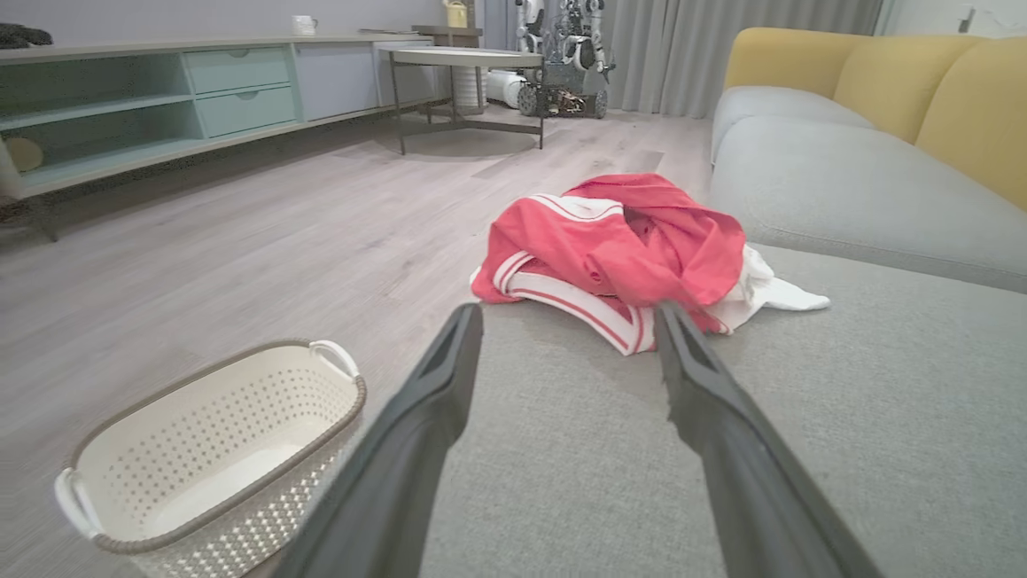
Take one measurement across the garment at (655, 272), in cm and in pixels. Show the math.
Physical span: about 14.1 cm
Edges: (625, 354), (686, 194)
Span in pixels = sqrt((686 - 625)^2 + (354 - 194)^2) = 171 px
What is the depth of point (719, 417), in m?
0.074
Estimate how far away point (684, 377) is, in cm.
8.4
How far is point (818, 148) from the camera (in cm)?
103.4
